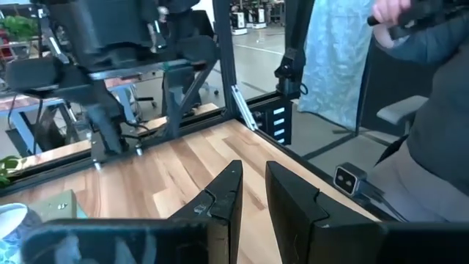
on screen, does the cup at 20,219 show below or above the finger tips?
In the 2D image, the cup at 20,219 is below the finger tips.
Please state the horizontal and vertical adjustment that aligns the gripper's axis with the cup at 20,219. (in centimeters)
Shift 20.6 cm left and 9.0 cm down.
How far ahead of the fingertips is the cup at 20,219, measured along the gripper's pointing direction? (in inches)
It's 3.0 in.
